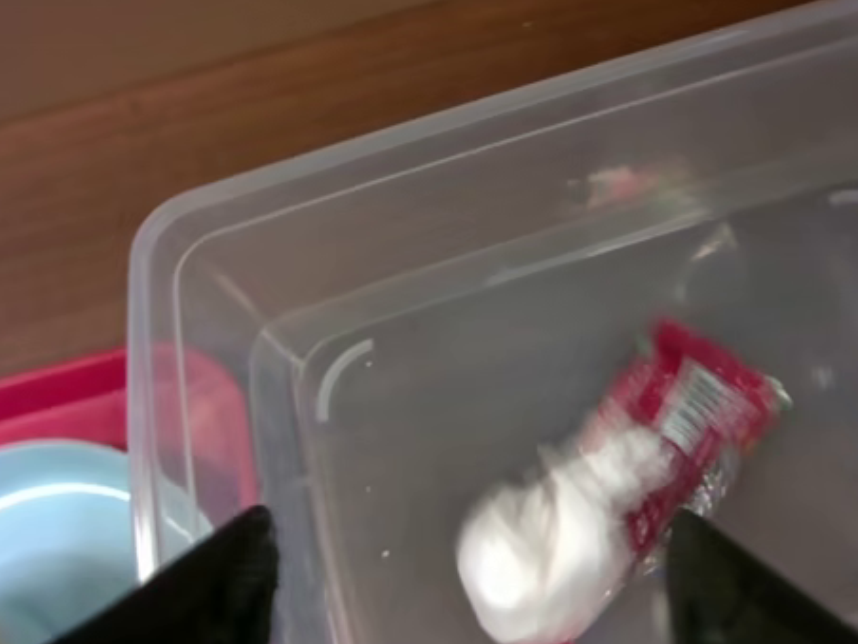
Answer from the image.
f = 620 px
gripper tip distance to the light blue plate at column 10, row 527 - 9.4 in
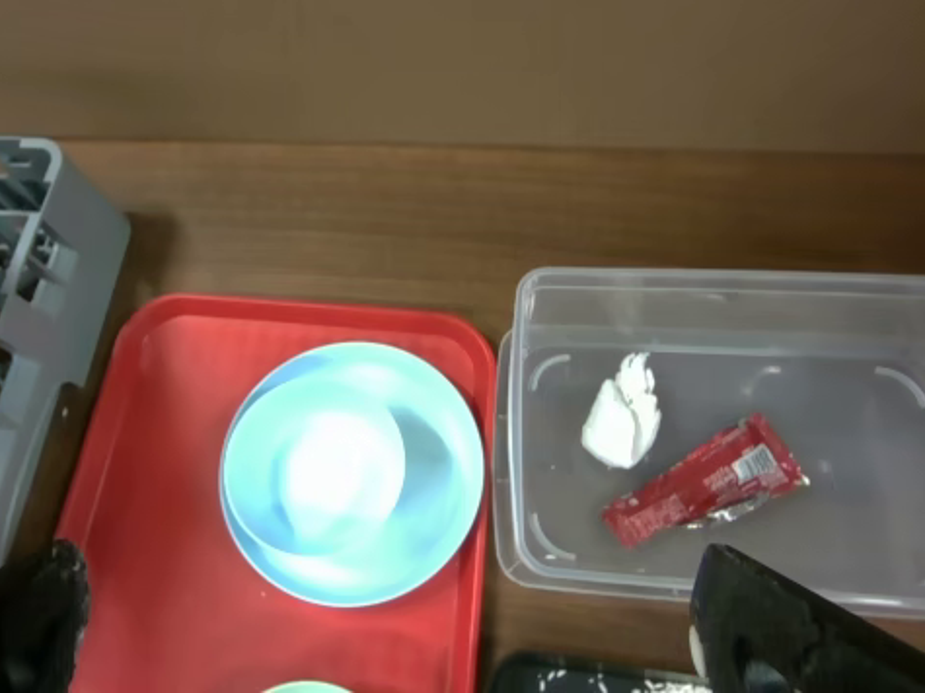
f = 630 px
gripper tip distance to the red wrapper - 15.8 in
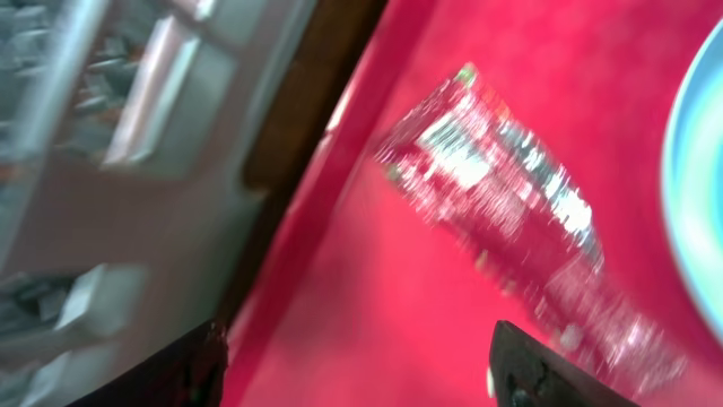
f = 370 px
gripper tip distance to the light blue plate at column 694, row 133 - 5.6 in
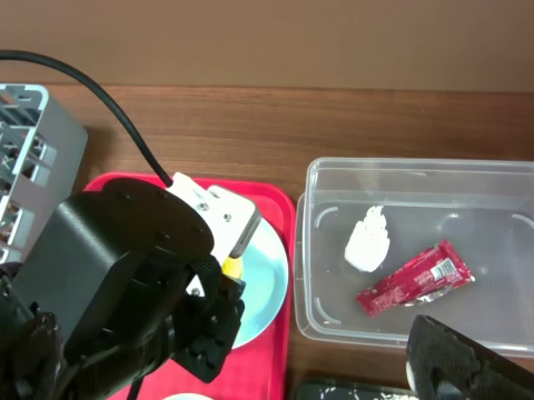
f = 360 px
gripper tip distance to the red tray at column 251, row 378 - 13.9 in
